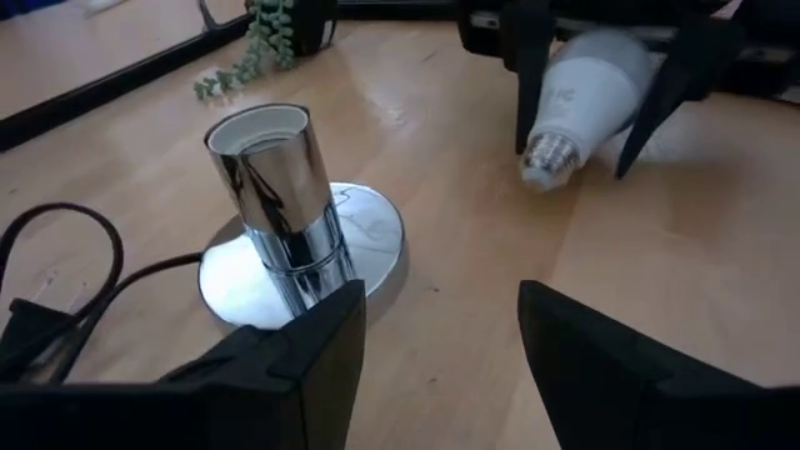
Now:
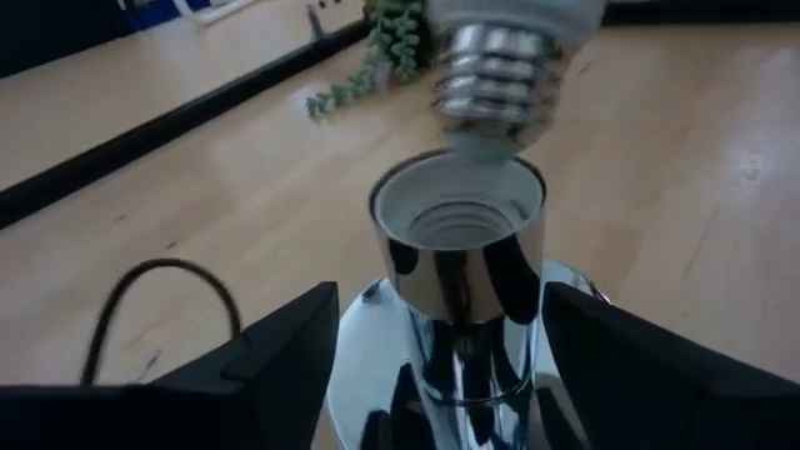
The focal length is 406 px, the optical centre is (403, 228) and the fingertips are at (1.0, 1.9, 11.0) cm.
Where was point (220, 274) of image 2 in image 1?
[112, 220]
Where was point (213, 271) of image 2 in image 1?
[105, 216]
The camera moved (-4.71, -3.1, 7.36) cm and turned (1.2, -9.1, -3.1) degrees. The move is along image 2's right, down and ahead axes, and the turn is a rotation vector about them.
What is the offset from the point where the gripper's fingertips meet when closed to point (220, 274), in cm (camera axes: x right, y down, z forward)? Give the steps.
Same point in image 1: (112, 220)
Lens distortion: small
Corrected for the turn = (112, 220) rotated by (-1.2, 9.1, 3.1) degrees = (201, 216)
Parallax in y = 216 - 274 = -58 px
Pixels from centre = 216 - 228 = -12 px
Depth = (focal length · move down - pixels from centre · move ahead) / parallax = (406 · (-3.1) - (-12) · 7.36) / (-58) = (-1258.6 - (-88.32)) / (-58) = -1170.28 / (-58) = 20.2 cm
Right of the camera = (x - centre x) · depth / focal length = (220 - 403) · 20.2 / 406 = -9.1 cm
Down from the camera = (y - centre y) · depth / focal length = (274 - 228) · 20.2 / 406 = 2.3 cm
Offset = (right, down, depth) - fingertips = (-9.1, 2.3, 20.2) - (1.0, 1.9, 11.0) = (-10.1, 0.4, 9.2) cm
Between the fingers? no
